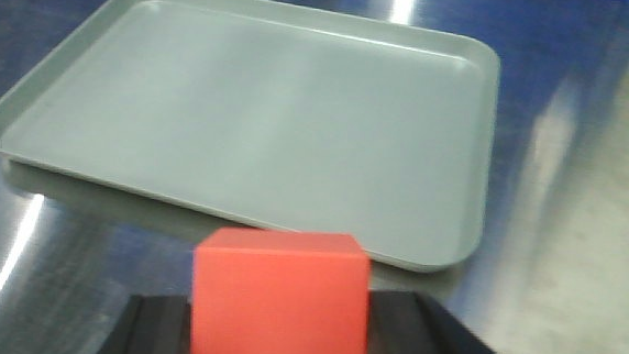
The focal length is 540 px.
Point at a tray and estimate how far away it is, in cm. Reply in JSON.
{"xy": [241, 108], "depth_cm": 42.0}
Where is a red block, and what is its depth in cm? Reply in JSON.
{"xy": [280, 297], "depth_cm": 10.1}
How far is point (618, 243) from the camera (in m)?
0.327
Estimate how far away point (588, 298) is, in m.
0.303
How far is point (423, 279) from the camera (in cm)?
31.2
